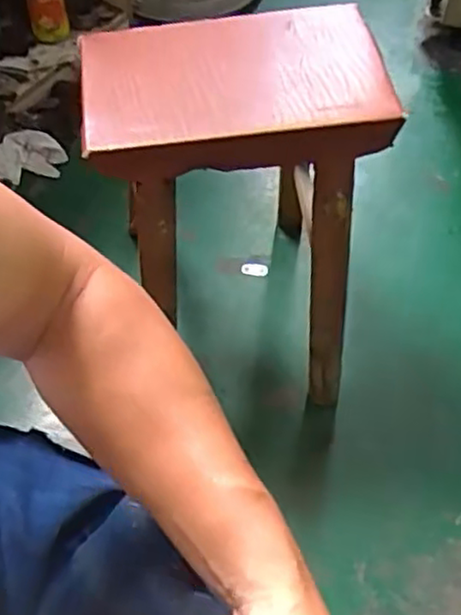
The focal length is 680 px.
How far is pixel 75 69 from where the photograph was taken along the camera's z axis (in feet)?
5.237

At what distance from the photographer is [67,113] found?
5.070 ft

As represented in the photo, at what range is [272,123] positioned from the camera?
0.804 m

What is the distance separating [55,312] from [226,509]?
0.138 metres

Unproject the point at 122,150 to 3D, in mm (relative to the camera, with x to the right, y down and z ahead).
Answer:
(-126, -181, 781)

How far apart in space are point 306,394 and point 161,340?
0.769m

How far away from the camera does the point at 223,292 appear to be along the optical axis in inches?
50.99

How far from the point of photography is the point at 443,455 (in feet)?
3.676

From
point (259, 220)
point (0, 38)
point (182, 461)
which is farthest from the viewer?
point (0, 38)

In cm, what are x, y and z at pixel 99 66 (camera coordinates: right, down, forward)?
(-17.0, -31.2, 87.6)

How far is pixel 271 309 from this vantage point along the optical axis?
124.9cm

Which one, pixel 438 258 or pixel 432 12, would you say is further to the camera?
pixel 432 12

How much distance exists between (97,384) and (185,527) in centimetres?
8.9

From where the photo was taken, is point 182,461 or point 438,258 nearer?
point 182,461

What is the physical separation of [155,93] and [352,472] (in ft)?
2.136

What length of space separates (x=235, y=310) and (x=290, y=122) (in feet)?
1.729

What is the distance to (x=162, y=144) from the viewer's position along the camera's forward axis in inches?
30.59

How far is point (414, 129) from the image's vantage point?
1.581 meters

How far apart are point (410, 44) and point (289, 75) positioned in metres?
1.085

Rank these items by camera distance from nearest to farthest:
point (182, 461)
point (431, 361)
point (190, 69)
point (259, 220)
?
point (182, 461) < point (190, 69) < point (431, 361) < point (259, 220)

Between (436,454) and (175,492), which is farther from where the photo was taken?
(436,454)

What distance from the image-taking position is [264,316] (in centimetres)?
125.0

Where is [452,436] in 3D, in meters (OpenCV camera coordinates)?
(0.360, 0.210, 1.144)
